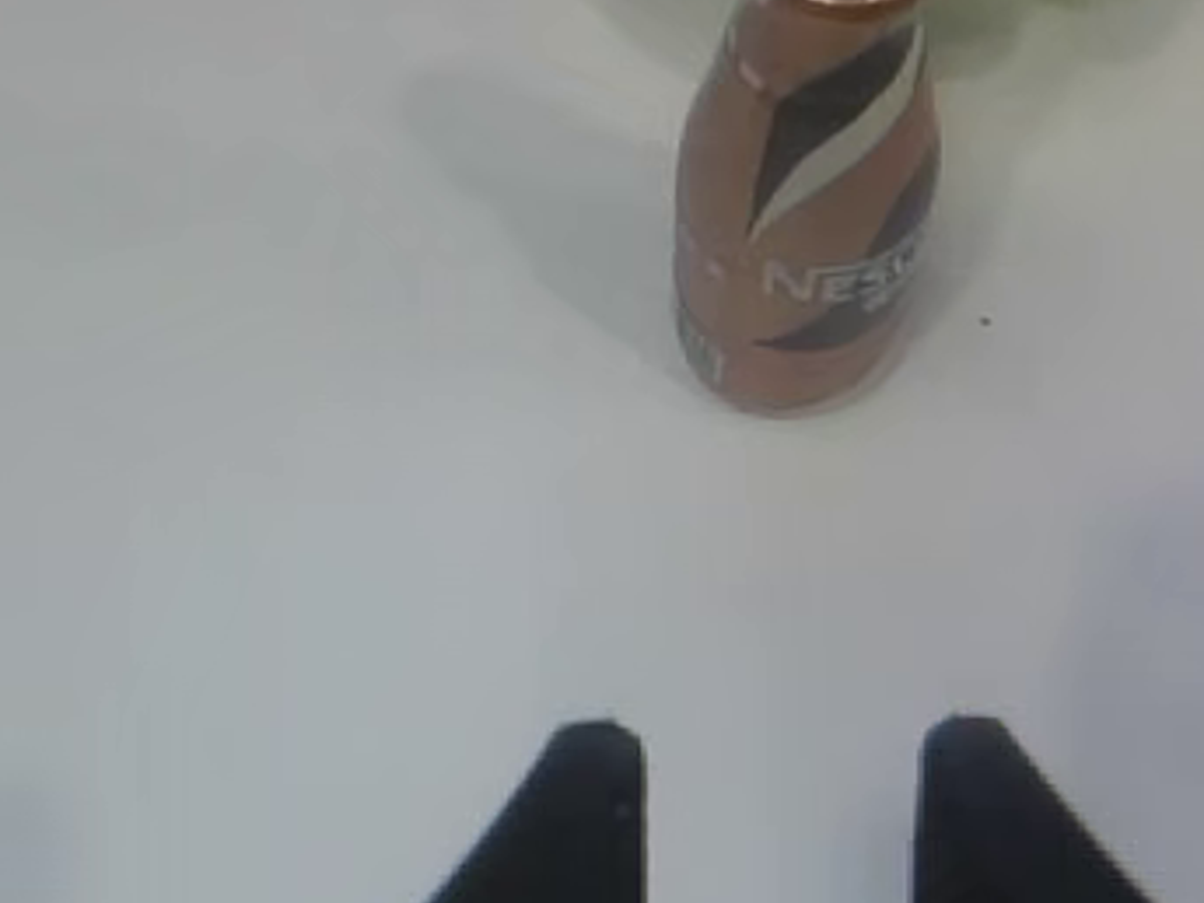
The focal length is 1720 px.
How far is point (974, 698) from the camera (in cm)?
39.0
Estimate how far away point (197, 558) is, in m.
0.398
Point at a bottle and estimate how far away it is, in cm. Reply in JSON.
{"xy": [810, 134], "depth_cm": 34.1}
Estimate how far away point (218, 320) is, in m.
0.432
